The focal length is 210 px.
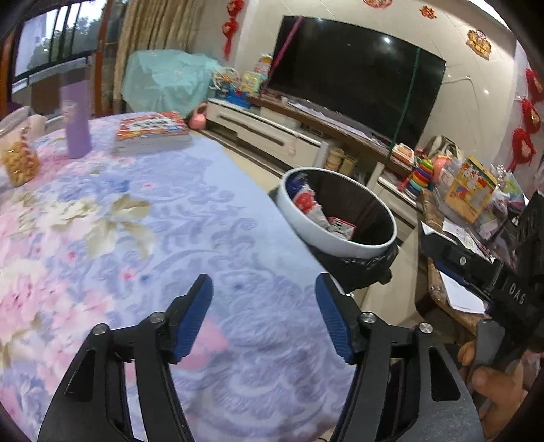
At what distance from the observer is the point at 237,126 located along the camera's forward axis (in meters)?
1.542

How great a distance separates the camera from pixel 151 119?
0.418 meters

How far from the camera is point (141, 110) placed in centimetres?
147.7

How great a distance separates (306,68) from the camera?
1.145m

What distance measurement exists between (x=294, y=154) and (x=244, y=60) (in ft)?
3.980

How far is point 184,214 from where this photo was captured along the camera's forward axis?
0.245m

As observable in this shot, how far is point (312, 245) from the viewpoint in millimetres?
251

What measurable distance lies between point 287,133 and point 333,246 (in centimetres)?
122.7

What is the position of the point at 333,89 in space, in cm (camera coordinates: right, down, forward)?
(47.3, -88.4, 111.9)

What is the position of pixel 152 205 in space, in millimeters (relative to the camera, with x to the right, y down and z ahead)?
(-140, -23, 242)

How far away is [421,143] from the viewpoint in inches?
37.61

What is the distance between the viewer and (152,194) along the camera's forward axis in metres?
0.259

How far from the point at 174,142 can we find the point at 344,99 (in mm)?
1207

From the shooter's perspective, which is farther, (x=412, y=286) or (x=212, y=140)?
(x=412, y=286)

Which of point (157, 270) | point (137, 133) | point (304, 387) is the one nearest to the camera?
point (304, 387)

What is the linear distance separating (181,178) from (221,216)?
0.348ft

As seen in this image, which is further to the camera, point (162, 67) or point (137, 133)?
point (162, 67)
